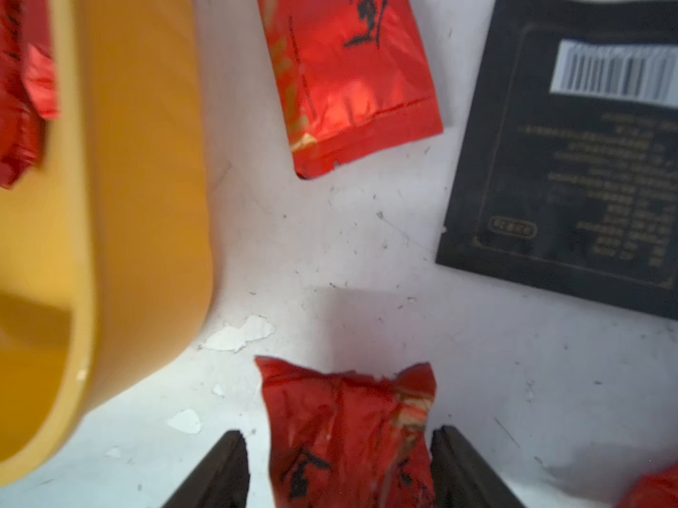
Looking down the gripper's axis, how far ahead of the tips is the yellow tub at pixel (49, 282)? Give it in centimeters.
7.3 cm.
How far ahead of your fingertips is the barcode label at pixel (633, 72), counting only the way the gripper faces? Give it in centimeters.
5.0 cm.
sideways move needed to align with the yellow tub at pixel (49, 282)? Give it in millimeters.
Left by 143 mm.
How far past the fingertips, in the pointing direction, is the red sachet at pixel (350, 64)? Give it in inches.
2.5 in.
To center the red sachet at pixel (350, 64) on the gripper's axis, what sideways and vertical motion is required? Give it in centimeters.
Right by 0.3 cm, then up by 9.6 cm.
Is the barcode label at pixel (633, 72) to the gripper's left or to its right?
Right.
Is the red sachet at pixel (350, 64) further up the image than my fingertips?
Yes.
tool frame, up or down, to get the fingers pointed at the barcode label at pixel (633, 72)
Up.
